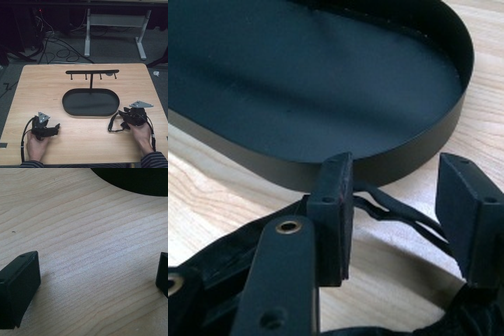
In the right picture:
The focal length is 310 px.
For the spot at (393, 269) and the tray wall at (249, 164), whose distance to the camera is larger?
tray wall at (249, 164)
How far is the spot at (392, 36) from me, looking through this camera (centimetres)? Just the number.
21.6
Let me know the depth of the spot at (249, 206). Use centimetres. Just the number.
16.1
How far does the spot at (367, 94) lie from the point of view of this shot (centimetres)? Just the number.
19.0
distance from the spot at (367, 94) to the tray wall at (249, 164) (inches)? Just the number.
3.2
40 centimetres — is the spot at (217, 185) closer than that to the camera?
Yes
